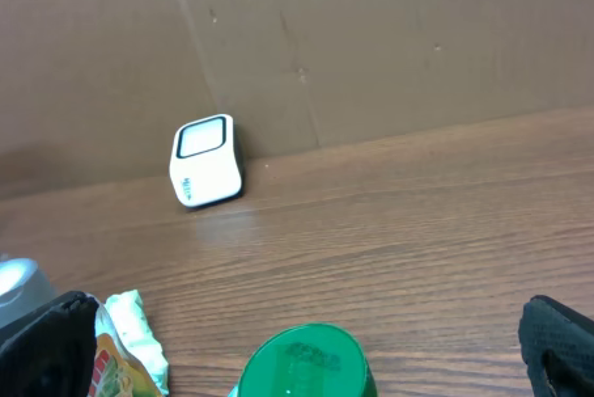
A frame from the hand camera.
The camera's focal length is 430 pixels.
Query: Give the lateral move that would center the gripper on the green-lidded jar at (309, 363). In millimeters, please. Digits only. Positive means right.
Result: -5
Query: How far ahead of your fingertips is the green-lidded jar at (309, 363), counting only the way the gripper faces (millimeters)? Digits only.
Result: 77
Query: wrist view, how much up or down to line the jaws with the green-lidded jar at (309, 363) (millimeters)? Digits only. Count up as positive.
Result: -108
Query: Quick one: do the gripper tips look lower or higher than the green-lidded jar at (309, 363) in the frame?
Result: higher
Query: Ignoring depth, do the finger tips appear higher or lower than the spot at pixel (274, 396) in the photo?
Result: higher
